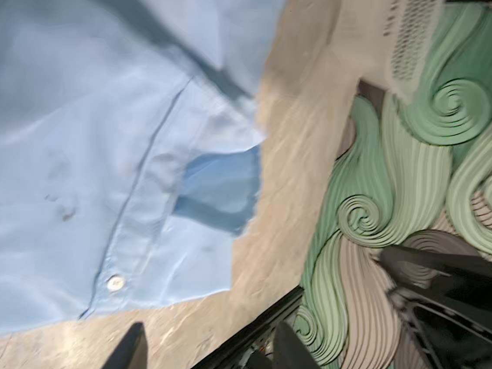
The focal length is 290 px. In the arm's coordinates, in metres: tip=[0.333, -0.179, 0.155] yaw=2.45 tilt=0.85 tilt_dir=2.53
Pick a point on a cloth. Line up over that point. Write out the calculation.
Cloth: pixel (91, 201)
Going straight down, the gripper lands at: (52, 206)
Error right in the image ≈ 0.021 m
Error up in the image ≈ -0.006 m
Image right, in the arm's axes = (cos(yaw), sin(yaw)) = (cos(2.45), sin(2.45)) = (-0.770, 0.638)
Image up, in the arm's axes = (-sin(yaw), cos(yaw)) = (-0.638, -0.770)
Move = error right * image right + error up * image up = 0.021 * (-0.770, 0.638) + (-0.006) * (-0.638, -0.770) = (-0.012, 0.018) m
Goal = tip + move = (0.333, -0.179) + (-0.012, 0.018) = (0.321, -0.161) m
Length of the move = sqrt((-0.012)^2 + 0.018^2) = 0.022 m
Already lined up (within 0.02 m)? 0.022 >= 0.02, so no
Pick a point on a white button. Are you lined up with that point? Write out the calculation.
White button: pixel (115, 283)
Going straight down, the gripper lands at: (52, 206)
Error right in the image ≈ 0.031 m
Error up in the image ≈ -0.073 m
Image right, in the arm's axes = (cos(yaw), sin(yaw)) = (cos(2.45), sin(2.45)) = (-0.770, 0.638)
Image up, in the arm's axes = (-sin(yaw), cos(yaw)) = (-0.638, -0.770)
Move = error right * image right + error up * image up = 0.031 * (-0.770, 0.638) + (-0.073) * (-0.638, -0.770) = (0.023, 0.076) m
Goal = tip + move = (0.333, -0.179) + (0.023, 0.076) = (0.356, -0.103) m
Length of the move = sqrt(0.023^2 + 0.076^2) = 0.079 m
Lined up (within 0.02 m)? 0.079 >= 0.02, so no
